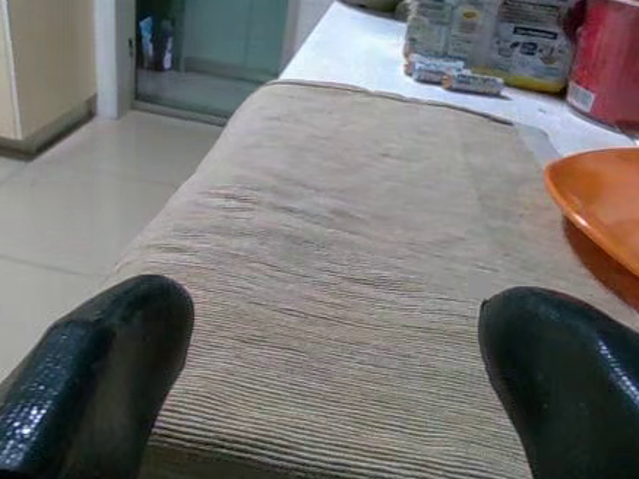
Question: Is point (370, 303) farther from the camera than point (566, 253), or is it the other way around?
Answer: Point (566, 253).

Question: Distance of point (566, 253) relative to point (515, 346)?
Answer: 0.179 m.

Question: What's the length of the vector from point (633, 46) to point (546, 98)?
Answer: 0.088 m.

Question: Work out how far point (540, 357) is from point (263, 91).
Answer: 0.342 m.

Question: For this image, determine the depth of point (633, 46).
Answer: 0.413 m.

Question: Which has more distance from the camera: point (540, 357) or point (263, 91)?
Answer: Point (263, 91).

